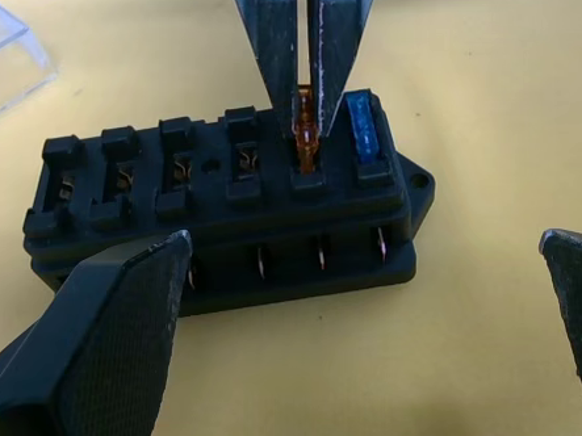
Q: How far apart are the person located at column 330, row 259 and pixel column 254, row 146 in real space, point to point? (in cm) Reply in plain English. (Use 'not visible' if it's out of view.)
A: not visible
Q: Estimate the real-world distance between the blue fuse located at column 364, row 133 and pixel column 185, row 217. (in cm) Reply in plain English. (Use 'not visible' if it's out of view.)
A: The distance is about 4.6 centimeters.
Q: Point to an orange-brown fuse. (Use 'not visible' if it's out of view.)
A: column 305, row 133
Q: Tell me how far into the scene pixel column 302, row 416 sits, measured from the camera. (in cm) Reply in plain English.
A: Around 11.7 centimeters.
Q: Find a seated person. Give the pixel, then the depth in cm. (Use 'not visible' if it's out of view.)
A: not visible
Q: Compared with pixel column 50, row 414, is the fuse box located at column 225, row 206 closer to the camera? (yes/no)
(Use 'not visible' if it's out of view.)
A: No
